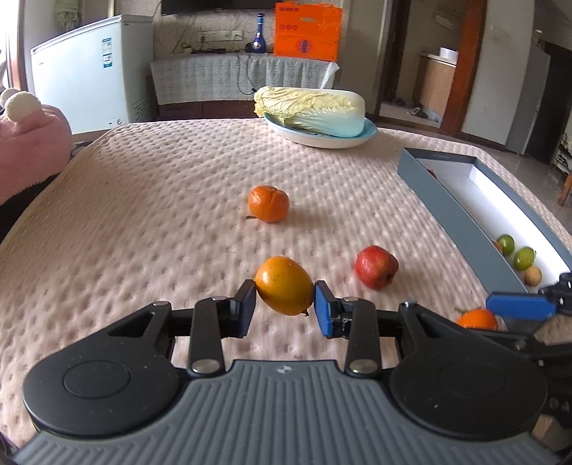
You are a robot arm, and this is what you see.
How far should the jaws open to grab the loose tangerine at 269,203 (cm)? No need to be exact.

4cm wide.

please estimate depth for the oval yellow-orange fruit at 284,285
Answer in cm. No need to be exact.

That's 14cm.

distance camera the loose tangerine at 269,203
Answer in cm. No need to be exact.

I'd say 25cm.

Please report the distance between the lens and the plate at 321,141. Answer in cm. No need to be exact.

Looks like 39cm.

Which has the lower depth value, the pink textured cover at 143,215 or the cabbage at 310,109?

The nearer one is the pink textured cover.

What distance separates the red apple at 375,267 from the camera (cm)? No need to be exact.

Roughly 20cm from the viewpoint.

